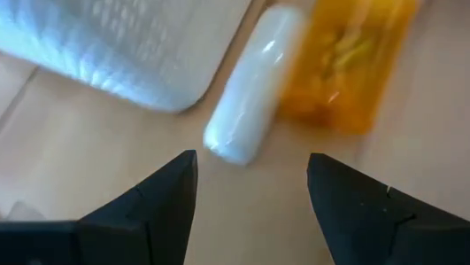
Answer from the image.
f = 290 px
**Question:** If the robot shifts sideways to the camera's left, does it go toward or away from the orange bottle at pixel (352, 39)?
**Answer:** Away from

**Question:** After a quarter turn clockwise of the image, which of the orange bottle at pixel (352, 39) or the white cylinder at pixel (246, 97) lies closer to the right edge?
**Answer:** The orange bottle

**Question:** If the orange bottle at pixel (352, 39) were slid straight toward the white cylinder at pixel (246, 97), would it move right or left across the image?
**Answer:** Left

